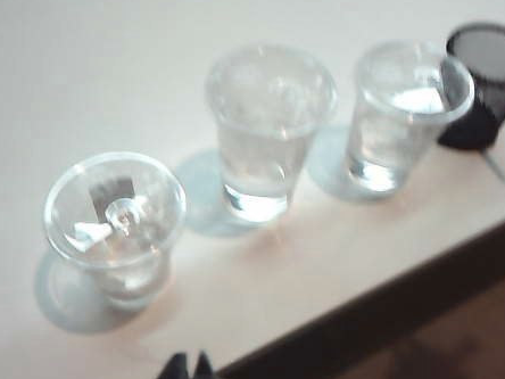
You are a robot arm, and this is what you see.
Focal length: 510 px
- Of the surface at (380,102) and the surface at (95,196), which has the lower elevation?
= surface at (95,196)
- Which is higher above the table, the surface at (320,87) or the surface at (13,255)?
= surface at (320,87)
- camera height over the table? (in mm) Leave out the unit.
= 407
